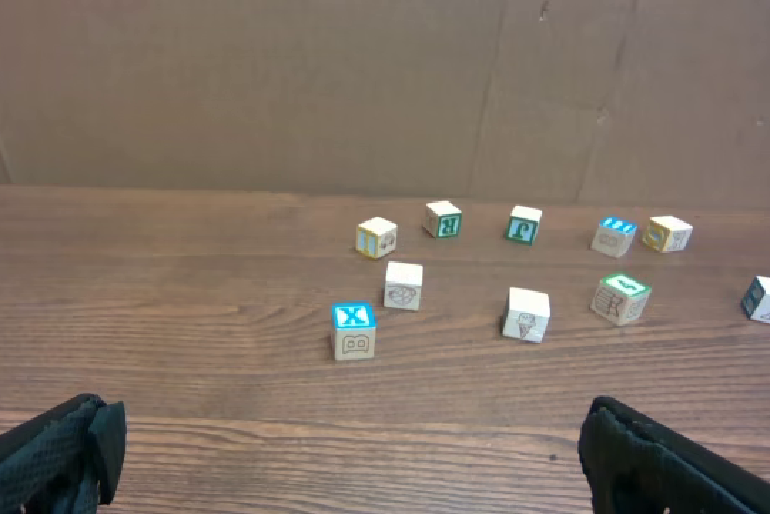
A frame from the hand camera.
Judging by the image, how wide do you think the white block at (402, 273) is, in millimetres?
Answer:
About 31 mm across.
